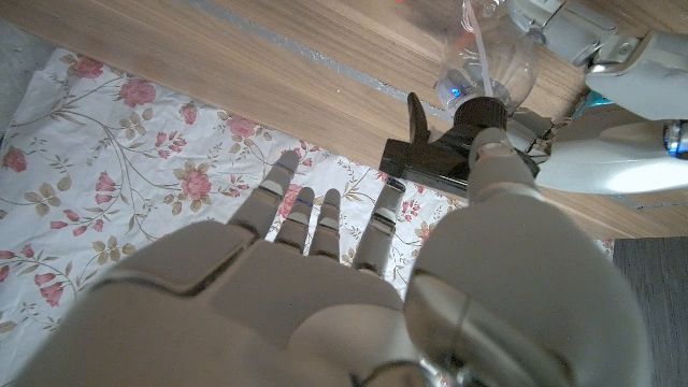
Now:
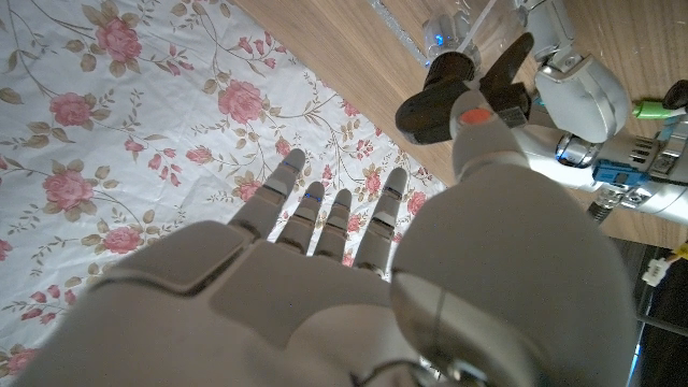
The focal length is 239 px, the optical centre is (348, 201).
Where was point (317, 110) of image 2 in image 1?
[356, 187]
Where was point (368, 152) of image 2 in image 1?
[415, 211]
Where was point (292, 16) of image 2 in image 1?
[317, 121]
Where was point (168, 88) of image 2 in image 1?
[231, 209]
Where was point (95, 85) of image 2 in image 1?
[181, 223]
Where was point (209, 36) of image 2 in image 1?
[257, 159]
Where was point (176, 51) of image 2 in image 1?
[235, 178]
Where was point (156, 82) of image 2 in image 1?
[223, 206]
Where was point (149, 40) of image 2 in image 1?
[216, 177]
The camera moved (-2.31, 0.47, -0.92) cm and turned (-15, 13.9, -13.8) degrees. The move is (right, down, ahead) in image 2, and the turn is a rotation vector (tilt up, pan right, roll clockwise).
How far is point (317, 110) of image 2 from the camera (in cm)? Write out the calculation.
Same point in image 1: (356, 187)
Lens distortion: small
Without the rotation = (356, 187) rotated by (15, -13.9, 13.8) degrees = (308, 116)
Shift in x = 308 - 317 = -9 px, too small to triangulate
Depth by eye ≈ 58.1 cm
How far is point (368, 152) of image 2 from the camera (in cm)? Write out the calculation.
Same point in image 1: (415, 211)
Lens distortion: small
Without the rotation = (415, 211) rotated by (15, -13.9, 13.8) degrees = (359, 157)
Shift in x = 359 - 368 = -9 px, too small to triangulate
Depth by eye ≈ 67.8 cm
